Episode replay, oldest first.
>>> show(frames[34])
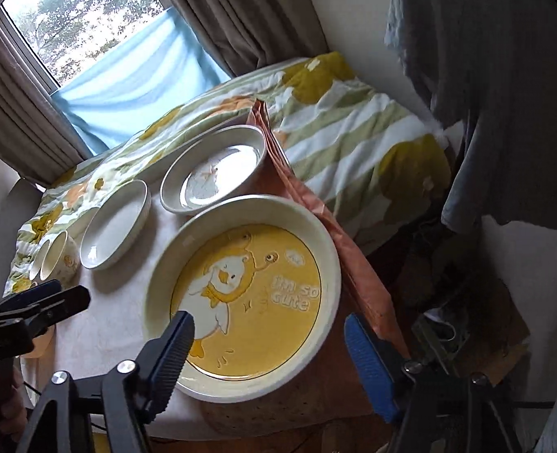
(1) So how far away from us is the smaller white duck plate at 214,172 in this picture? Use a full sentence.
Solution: The camera sees the smaller white duck plate at 214,172 at a depth of 0.375 m.
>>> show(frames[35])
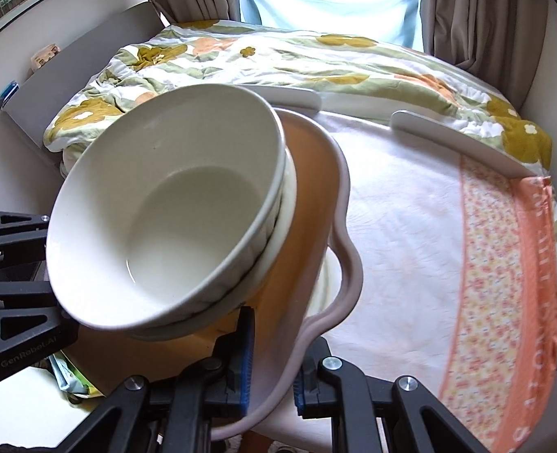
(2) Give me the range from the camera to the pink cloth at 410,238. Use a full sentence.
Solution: Relative to the camera, the pink cloth at 410,238 sits at a depth of 0.243 m.
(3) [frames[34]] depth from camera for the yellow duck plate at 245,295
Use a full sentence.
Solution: Measured from the camera, the yellow duck plate at 245,295 is 0.230 m away.
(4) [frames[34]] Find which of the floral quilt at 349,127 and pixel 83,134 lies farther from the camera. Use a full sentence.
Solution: Seen from the camera, of the floral quilt at 349,127 and pixel 83,134 the further one is pixel 83,134.
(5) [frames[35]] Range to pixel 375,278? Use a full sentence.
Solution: Along the camera's viewing axis, pixel 375,278 is 0.226 m out.
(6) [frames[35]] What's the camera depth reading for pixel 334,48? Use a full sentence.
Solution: The scene depth at pixel 334,48 is 0.829 m.
